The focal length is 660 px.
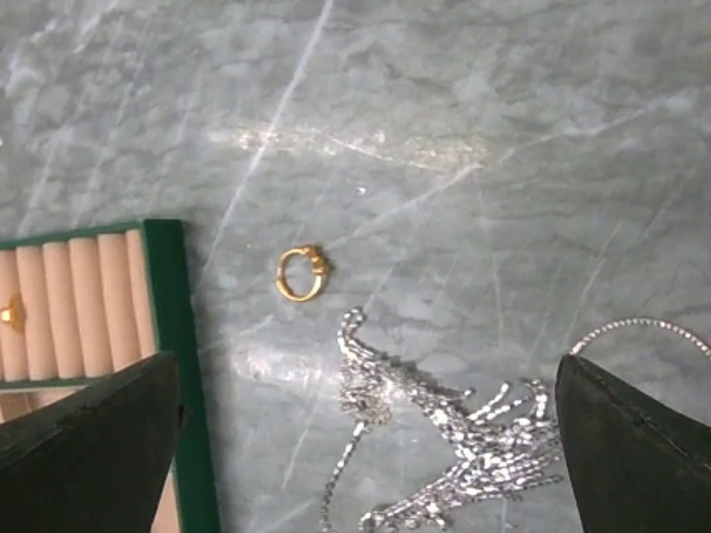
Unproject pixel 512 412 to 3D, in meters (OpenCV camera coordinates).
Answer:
(0.059, 0.055, 0.241)

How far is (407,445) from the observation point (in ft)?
0.848

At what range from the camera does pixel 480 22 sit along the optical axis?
0.787 ft

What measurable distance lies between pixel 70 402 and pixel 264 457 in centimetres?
18.5

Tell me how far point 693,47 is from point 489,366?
5.14 inches

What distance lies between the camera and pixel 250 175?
28.1 cm

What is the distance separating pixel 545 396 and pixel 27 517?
18.6 cm

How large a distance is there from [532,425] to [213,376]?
0.141 metres

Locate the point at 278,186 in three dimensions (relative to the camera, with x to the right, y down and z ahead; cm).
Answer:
(-3.2, -3.3, 27.6)

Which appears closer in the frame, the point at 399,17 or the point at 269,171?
the point at 399,17

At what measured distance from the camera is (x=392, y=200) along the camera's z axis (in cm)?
25.7

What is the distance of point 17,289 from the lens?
314 millimetres

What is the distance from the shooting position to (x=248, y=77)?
11.01 inches

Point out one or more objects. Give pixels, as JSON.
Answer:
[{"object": "gold ring", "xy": [299, 273]}]

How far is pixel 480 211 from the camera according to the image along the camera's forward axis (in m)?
0.243

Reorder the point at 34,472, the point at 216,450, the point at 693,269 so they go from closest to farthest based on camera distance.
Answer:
the point at 34,472
the point at 693,269
the point at 216,450

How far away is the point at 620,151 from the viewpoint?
0.223 meters

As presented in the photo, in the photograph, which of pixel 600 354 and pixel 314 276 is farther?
pixel 314 276
